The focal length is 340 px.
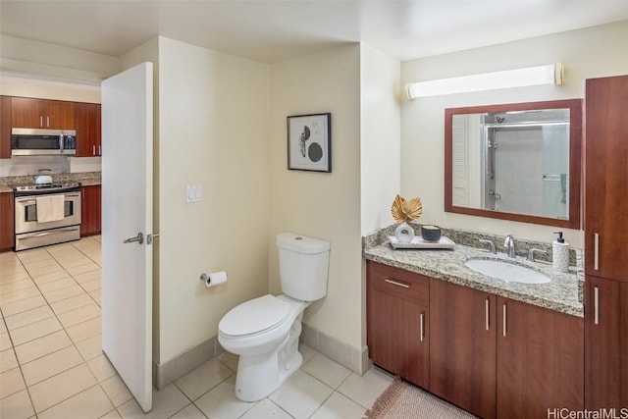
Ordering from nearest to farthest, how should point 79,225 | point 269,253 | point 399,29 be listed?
1. point 399,29
2. point 269,253
3. point 79,225

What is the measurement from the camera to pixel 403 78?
2.50m

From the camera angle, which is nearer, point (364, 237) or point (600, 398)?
point (600, 398)

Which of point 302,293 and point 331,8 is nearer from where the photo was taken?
point 331,8

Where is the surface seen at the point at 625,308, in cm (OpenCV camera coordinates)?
(125, 40, 136)

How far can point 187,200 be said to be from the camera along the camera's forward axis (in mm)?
2201

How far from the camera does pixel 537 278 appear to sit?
6.14 ft

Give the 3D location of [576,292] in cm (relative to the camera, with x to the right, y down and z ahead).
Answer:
(123, 39, 159)

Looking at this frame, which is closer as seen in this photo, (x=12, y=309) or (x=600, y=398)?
(x=600, y=398)

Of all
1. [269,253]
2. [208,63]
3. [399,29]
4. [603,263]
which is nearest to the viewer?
[603,263]

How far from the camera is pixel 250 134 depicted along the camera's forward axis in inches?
101

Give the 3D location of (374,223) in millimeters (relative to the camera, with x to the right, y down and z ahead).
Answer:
(411, 94, 2305)

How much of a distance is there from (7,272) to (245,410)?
3829 mm

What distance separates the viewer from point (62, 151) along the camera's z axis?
5.20 meters

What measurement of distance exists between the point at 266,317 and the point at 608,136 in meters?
1.88

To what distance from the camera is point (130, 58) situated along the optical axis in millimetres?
2279

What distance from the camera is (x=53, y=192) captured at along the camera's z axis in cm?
495

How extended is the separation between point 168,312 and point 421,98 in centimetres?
226

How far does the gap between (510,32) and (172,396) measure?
2.90m

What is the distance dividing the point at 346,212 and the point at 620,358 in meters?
1.47

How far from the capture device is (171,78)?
2055 mm

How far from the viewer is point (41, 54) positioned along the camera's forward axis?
210 centimetres

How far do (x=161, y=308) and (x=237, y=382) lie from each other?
66 cm
